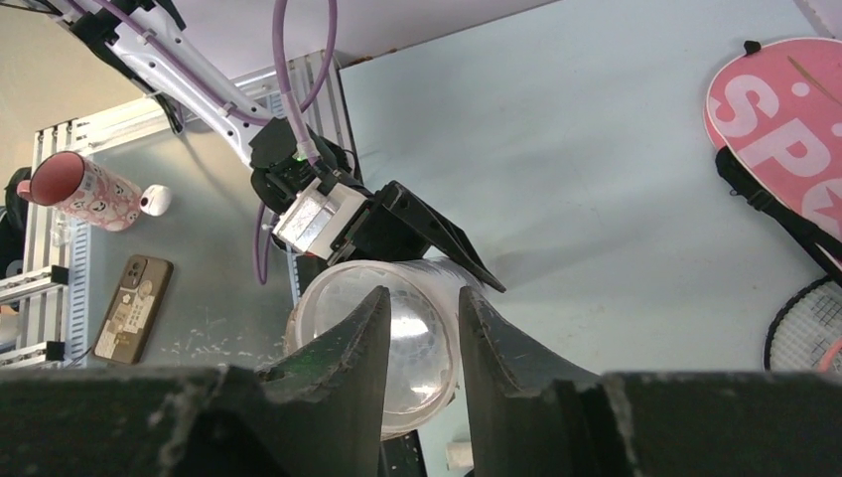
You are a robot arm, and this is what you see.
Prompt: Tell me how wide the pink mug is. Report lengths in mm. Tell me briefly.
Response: Probably around 83mm.

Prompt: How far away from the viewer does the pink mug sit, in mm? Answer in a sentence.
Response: That's 600mm.

